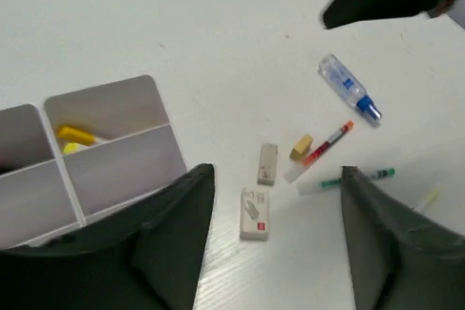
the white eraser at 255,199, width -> About 1.2 inches.
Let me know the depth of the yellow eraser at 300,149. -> About 18.9 inches.
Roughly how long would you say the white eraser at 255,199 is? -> About 2.2 inches.
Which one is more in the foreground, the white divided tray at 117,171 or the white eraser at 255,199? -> The white divided tray.
